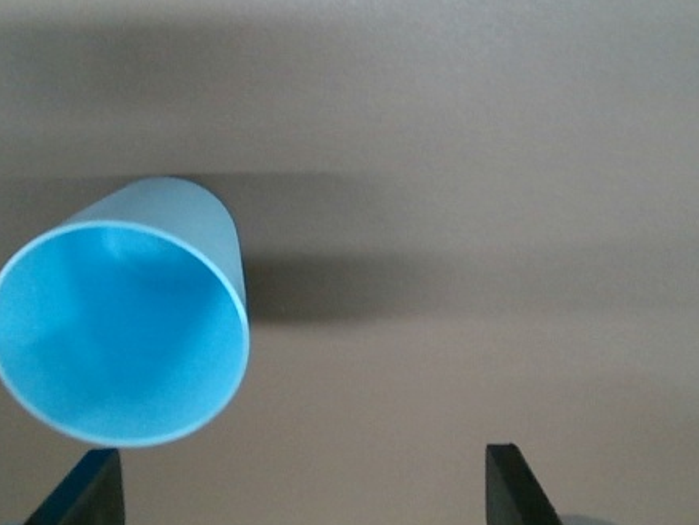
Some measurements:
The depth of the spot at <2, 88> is 224mm.
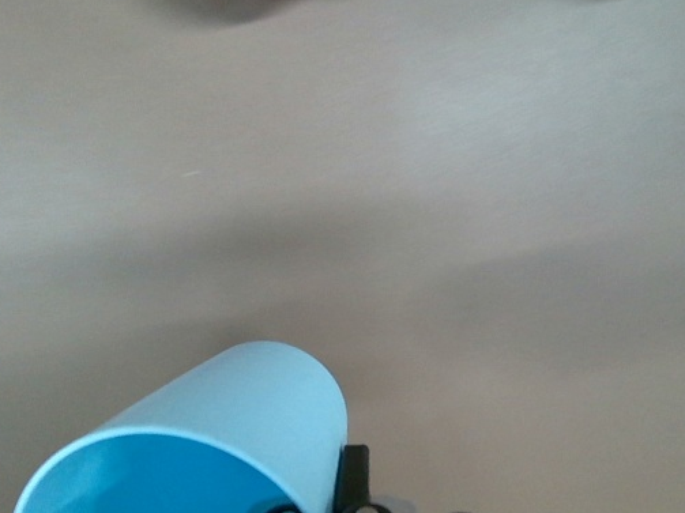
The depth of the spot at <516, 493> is 323mm.
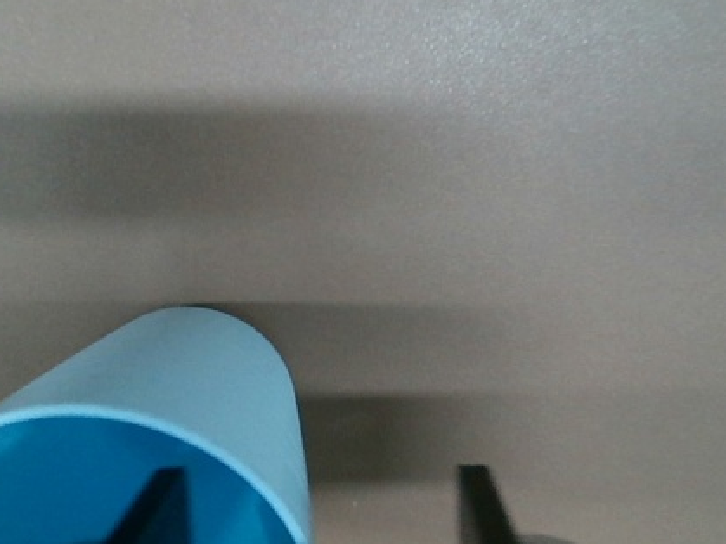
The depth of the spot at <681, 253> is 181mm.
